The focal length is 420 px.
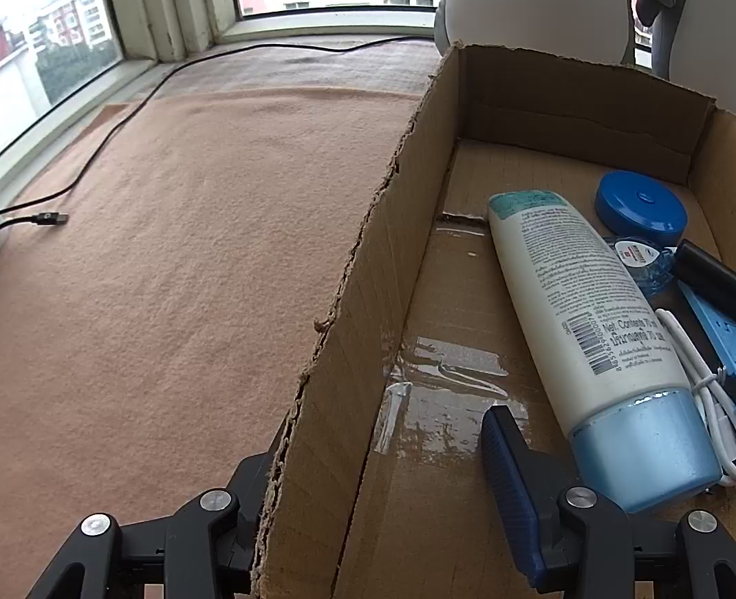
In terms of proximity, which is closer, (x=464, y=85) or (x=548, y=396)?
(x=548, y=396)

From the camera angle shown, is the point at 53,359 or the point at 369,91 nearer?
the point at 53,359

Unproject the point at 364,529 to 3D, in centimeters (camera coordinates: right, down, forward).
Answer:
(-0.2, 6.6, 10.9)

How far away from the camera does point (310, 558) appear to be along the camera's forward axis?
0.080 meters

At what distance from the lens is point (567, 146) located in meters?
0.217

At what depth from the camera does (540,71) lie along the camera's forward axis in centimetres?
19.4

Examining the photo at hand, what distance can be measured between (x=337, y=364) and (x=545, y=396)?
0.079 metres

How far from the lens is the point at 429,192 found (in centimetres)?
17.2

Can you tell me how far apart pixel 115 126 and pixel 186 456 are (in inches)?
13.13

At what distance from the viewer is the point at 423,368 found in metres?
0.142

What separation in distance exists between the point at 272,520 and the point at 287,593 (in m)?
0.020

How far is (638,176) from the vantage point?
0.599ft

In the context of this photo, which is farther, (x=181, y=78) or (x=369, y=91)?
(x=181, y=78)

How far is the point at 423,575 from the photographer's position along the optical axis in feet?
0.325

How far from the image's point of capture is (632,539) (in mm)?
56

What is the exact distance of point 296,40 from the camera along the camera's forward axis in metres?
0.422

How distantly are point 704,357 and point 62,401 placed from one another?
0.267m

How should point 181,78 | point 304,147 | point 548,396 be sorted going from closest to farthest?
point 548,396 → point 304,147 → point 181,78

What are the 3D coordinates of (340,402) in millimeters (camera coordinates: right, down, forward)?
(-6, 23, 94)

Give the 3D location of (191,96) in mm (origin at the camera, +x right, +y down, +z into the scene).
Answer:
(-167, -188, 337)

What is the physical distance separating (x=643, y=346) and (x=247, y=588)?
11.7cm

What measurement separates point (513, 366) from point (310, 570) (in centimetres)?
9.5

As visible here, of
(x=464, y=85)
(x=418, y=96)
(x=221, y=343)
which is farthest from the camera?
(x=418, y=96)
